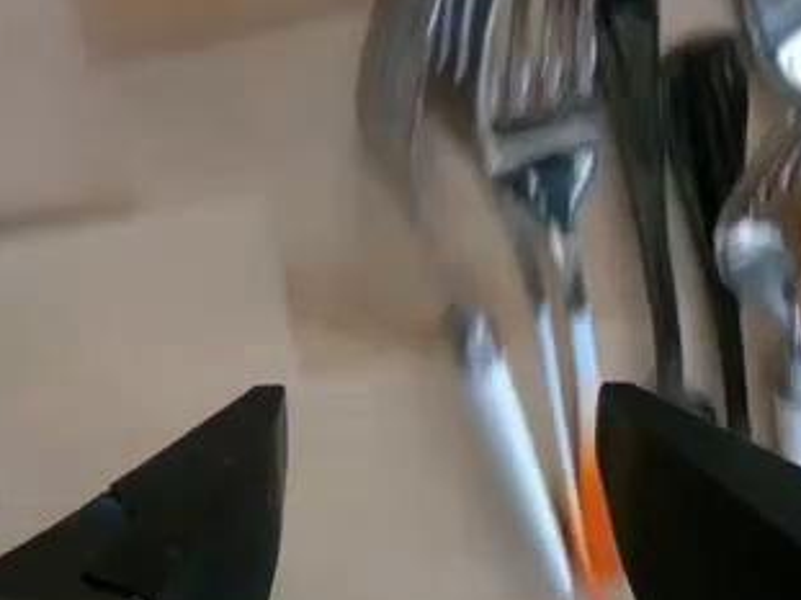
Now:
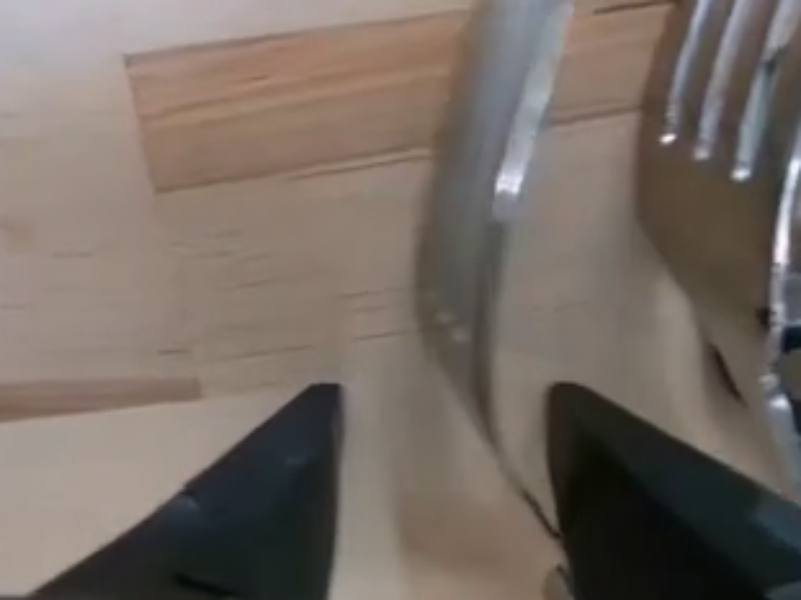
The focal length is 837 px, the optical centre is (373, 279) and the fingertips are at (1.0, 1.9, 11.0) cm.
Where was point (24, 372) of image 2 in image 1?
[2, 202]
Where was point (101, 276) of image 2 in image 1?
[54, 127]
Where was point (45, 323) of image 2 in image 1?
[15, 164]
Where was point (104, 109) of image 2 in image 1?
[48, 0]
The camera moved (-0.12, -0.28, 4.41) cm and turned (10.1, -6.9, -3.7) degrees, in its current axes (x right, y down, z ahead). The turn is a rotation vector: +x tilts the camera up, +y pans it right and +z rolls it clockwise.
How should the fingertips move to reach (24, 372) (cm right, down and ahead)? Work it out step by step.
Same point in image 1: (2, 202)
Lens distortion: small
With the camera's turn undone = (2, 202) rotated by (-10.1, 6.9, 3.7) degrees = (119, 331)
Disparity in x = 119 - 24 = 95 px
Pixels from centre = 119 - 373 = -254 px
Depth = (focal length * move right - pixels from centre * move ahead) / disparity = (837 * (-0.12) - (-254) * 4.41) / 95 = (-100.44 - (-1120.14)) / 95 = 1019.7 / 95 = 10.7 cm
Right of the camera = (x - centre x) * depth / focal length = (24 - 373) * 10.7 / 837 = -4.5 cm
Down from the camera = (y - centre y) * depth / focal length = (372 - 279) * 10.7 / 837 = 1.2 cm
Offset = (right, down, depth) - fingertips = (-4.5, 1.2, 10.7) - (1.0, 1.9, 11.0) = (-5.5, -0.7, -0.3) cm
Is that point where the fingertips would close? no
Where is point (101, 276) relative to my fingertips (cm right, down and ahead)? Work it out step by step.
Same point in image 1: (54, 127)
Lens distortion: small
With the camera's turn undone = (54, 127) rotated by (-10.1, 6.9, 3.7) degrees = (175, 263)
Disparity in x = 175 - 101 = 74 px
Pixels from centre = 175 - 373 = -198 px
Depth = (focal length * move right - pixels from centre * move ahead) / disparity = (837 * (-0.12) - (-198) * 4.41) / 74 = (-100.44 - (-873.18)) / 74 = 772.74 / 74 = 10.4 cm
Right of the camera = (x - centre x) * depth / focal length = (101 - 373) * 10.4 / 837 = -3.4 cm
Down from the camera = (y - centre y) * depth / focal length = (276 - 279) * 10.4 / 837 = 0.0 cm
Offset = (right, down, depth) - fingertips = (-3.4, 0.0, 10.4) - (1.0, 1.9, 11.0) = (-4.4, -1.9, -0.6) cm
Is that point where the fingertips would close? no
